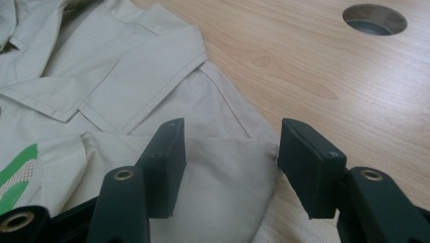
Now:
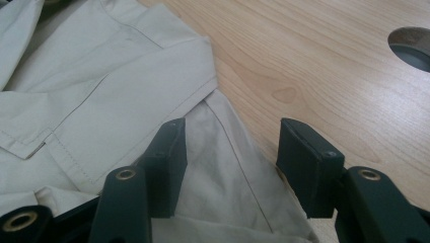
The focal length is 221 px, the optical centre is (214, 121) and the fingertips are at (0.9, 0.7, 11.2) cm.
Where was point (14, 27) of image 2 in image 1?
[42, 32]
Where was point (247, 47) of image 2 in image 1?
[229, 30]
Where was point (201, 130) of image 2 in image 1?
[198, 88]
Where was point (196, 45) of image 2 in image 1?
[188, 31]
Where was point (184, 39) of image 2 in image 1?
[178, 29]
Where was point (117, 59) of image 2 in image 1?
[126, 48]
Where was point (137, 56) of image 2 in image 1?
[142, 44]
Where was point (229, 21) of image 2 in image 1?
[213, 14]
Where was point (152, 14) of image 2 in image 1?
[152, 12]
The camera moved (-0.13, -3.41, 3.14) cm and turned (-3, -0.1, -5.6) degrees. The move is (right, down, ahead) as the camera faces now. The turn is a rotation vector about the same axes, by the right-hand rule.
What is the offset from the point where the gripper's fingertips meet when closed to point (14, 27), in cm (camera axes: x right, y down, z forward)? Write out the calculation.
In image 1: (42, 32)
Lens distortion: small
Corrected for the turn = (42, 32) rotated by (3, 0.1, 5.6) degrees = (49, 1)
Parallax in x = 49 − 14 = 35 px
Pixels from centre = 49 − 214 = -165 px
Depth = (focal length × move right − pixels from centre × move ahead) / parallax = (221 × (-0.13) − (-165) × 3.14) / 35 = (-28.73 − (-518.1)) / 35 = 489.37 / 35 = 14.0 cm
Right of the camera = (x − centre x) × depth / focal length = (14 − 214) × 14.0 / 221 = -12.7 cm
Down from the camera = (y − centre y) × depth / focal length = (27 − 121) × 14.0 / 221 = -6.0 cm
From the fingertips = (right, down, depth) − fingertips = (-12.7, -6.0, 14.0) − (0.9, 0.7, 11.2) = (-13.6, -6.7, 2.8) cm
Would closing now pinch that exact spot? no
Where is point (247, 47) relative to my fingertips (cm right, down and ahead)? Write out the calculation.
In image 1: (229, 30)
Lens distortion: small
Corrected for the turn = (229, 30) rotated by (3, 0.1, 5.6) degrees = (239, 18)
Parallax in y = 18 − 47 = -29 px
Pixels from centre = 18 − 121 = -103 px
Depth = (focal length × move down − pixels from centre × move ahead) / parallax = (221 × (-3.41) − (-103) × 3.14) / (-29) = (-753.61 − (-323.42)) / (-29) = -430.19 / (-29) = 14.8 cm
Right of the camera = (x − centre x) × depth / focal length = (247 − 214) × 14.8 / 221 = 2.2 cm
Down from the camera = (y − centre y) × depth / focal length = (47 − 121) × 14.8 / 221 = -5.0 cm
From the fingertips = (right, down, depth) − fingertips = (2.2, -5.0, 14.8) − (0.9, 0.7, 11.2) = (1.3, -5.7, 3.6) cm
Would closing now pinch that exact spot? no
